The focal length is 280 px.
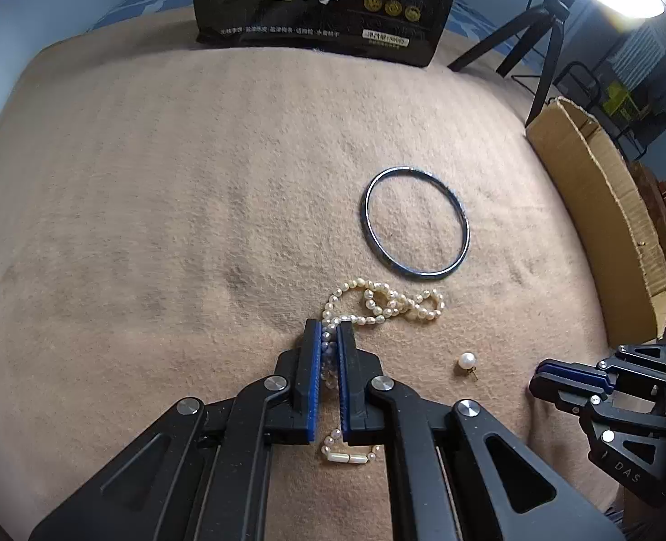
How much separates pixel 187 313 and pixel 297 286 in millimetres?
54

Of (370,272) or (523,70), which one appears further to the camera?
(523,70)

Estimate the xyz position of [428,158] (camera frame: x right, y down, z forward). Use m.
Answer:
(0.067, -0.077, 0.176)

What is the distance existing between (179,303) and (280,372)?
6.2cm

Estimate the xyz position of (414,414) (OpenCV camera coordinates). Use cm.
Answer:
(2.3, 4.0, 6.8)

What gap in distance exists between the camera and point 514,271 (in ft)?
0.531

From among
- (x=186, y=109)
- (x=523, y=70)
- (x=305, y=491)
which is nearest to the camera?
(x=305, y=491)

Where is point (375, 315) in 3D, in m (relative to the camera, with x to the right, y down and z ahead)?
(0.021, 0.022, 0.134)

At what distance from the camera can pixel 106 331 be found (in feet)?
0.334

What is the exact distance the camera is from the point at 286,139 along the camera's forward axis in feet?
0.512

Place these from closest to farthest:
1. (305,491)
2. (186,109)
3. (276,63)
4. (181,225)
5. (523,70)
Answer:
(305,491), (181,225), (186,109), (276,63), (523,70)

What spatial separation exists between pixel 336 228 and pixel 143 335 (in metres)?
0.111

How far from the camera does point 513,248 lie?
0.168m

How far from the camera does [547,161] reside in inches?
8.31

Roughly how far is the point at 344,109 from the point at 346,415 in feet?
0.608

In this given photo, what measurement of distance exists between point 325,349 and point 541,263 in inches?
6.94

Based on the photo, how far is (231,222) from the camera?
13.3cm

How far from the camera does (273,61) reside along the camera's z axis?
0.593ft

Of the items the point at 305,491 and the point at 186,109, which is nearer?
the point at 305,491

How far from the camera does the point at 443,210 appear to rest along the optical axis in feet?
0.535

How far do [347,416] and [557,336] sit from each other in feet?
0.604

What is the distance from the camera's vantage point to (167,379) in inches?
4.10

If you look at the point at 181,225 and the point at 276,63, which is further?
the point at 276,63
